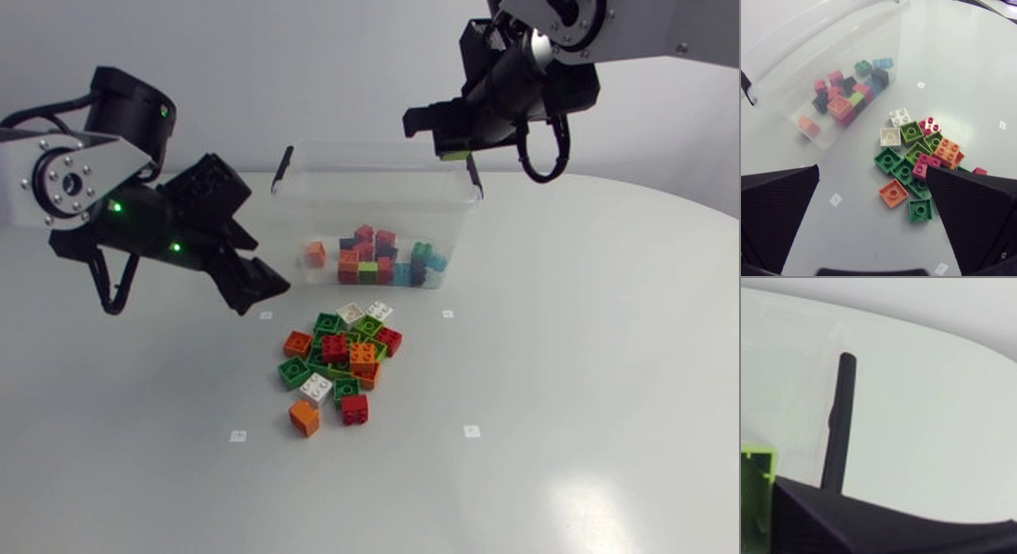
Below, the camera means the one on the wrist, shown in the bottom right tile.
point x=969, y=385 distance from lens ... 21.7 inches
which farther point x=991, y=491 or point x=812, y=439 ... point x=991, y=491
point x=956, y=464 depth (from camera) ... 18.2 inches
